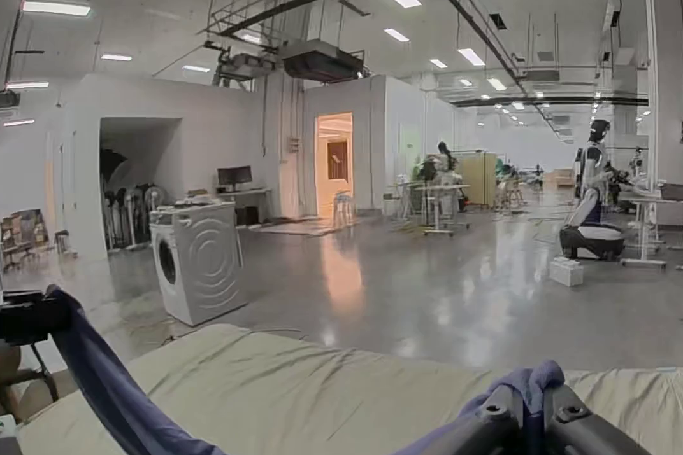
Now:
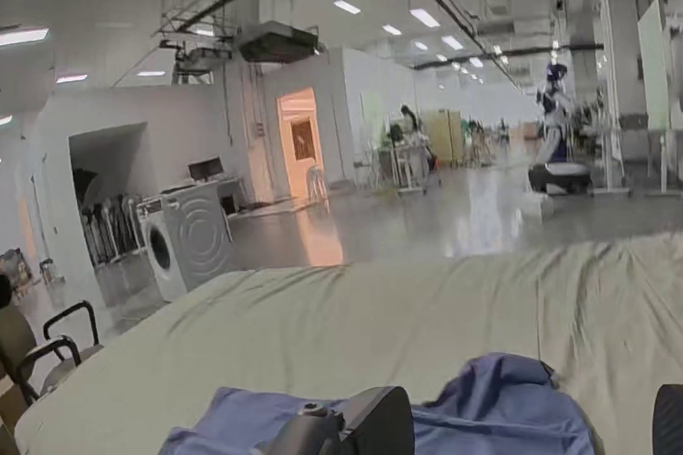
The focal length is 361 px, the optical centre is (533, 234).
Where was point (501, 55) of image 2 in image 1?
[543, 101]
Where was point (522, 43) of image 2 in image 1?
[566, 91]
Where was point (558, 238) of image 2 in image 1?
[584, 313]
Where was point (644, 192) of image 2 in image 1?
[678, 266]
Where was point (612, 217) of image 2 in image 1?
[643, 292]
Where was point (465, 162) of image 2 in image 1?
[496, 207]
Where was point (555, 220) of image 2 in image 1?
[583, 289]
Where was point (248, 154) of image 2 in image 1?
[279, 168]
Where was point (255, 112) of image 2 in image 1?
[291, 127]
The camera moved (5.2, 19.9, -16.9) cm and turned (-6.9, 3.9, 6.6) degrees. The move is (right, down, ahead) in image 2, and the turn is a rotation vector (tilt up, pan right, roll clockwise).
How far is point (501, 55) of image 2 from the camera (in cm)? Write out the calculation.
Match in image 1: (543, 101)
Lens distortion: too large to triangulate
Depth by eye ≈ 713.6 cm
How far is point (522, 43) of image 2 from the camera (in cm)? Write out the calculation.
Match in image 1: (566, 91)
Lens distortion: too large to triangulate
Depth by eye ≈ 734.7 cm
